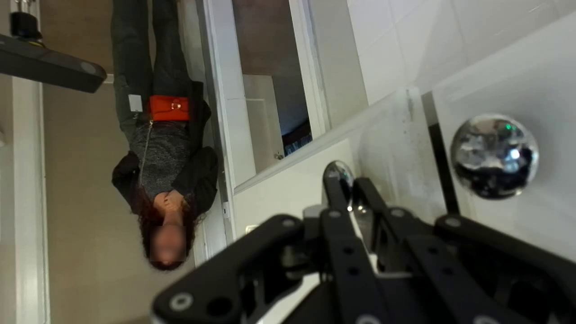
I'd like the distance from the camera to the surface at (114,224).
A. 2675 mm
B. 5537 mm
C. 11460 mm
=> A. 2675 mm
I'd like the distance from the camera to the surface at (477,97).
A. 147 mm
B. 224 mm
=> A. 147 mm
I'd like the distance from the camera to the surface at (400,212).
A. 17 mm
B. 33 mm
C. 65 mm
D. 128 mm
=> D. 128 mm
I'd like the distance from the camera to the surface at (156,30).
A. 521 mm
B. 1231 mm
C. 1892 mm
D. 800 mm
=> C. 1892 mm
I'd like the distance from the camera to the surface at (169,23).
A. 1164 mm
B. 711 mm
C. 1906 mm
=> C. 1906 mm
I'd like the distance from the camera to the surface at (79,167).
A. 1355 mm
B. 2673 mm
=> B. 2673 mm
